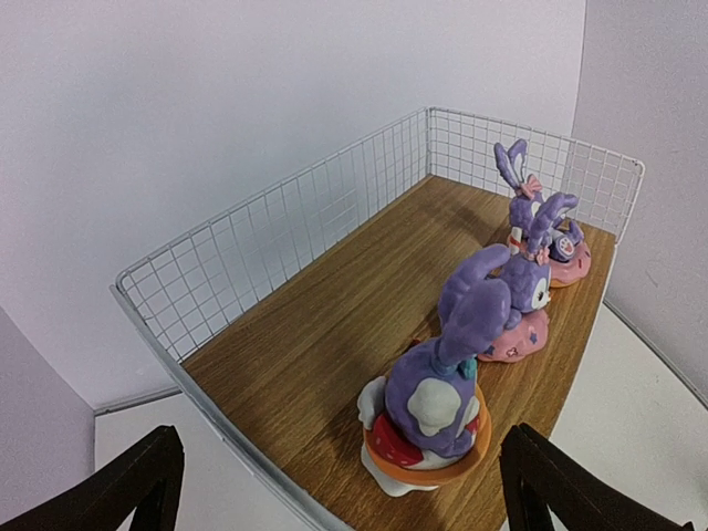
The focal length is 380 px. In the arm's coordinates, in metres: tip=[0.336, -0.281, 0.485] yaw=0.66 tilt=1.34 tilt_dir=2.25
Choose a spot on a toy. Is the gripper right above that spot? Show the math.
Toy: at (569, 251)
Where the gripper would land: (351, 510)
Offset right in the picture ≈ 0.140 m
Offset up in the picture ≈ 0.128 m
Picture right, in the arm's axes = (cos(yaw), sin(yaw)) = (cos(0.66), sin(0.66)) = (0.790, 0.613)
Picture up, in the arm's axes = (-sin(yaw), cos(yaw)) = (-0.613, 0.790)
Move = offset right × picture right + offset up × picture up = 0.140 × (0.790, 0.613) + 0.128 × (-0.613, 0.790) = (0.032, 0.187) m
Target = tip + move = (0.336, -0.281) + (0.032, 0.187) = (0.368, -0.094) m
Distance to move = √(0.032² + 0.187²) = 0.190 m
Lined up (within 0.02 m)? 0.190 ≥ 0.02, so no
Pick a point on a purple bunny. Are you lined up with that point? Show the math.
Purple bunny: at (431, 401)
Where the gripper would land: (351, 510)
Offset right in the picture ≈ 0.024 m
Offset up in the picture ≈ 0.012 m
Picture right, in the arm's axes = (cos(yaw), sin(yaw)) = (cos(0.66), sin(0.66)) = (0.790, 0.613)
Picture up, in the arm's axes = (-sin(yaw), cos(yaw)) = (-0.613, 0.790)
Move = offset right × picture right + offset up × picture up = 0.024 × (0.790, 0.613) + 0.012 × (-0.613, 0.790) = (0.012, 0.024) m
Target = tip + move = (0.336, -0.281) + (0.012, 0.024) = (0.348, -0.257) m
Distance to move = √(0.012² + 0.024²) = 0.027 m
Lined up (within 0.02 m)? 0.027 ≥ 0.02, so no
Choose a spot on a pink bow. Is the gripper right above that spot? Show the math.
Pink bow: at (527, 188)
Where the gripper would land: (351, 510)
Offset right in the picture ≈ 0.116 m
Offset up in the picture ≈ 0.161 m
Picture right, in the arm's axes = (cos(yaw), sin(yaw)) = (cos(0.66), sin(0.66)) = (0.790, 0.613)
Picture up, in the arm's axes = (-sin(yaw), cos(yaw)) = (-0.613, 0.790)
Move = offset right × picture right + offset up × picture up = 0.116 × (0.790, 0.613) + 0.161 × (-0.613, 0.790) = (-0.007, 0.198) m
Target = tip + move = (0.336, -0.281) + (-0.007, 0.198) = (0.329, -0.083) m
Distance to move = √((-0.007)² + 0.198²) = 0.198 m
Lined up (within 0.02 m)? 0.198 ≥ 0.02, so no
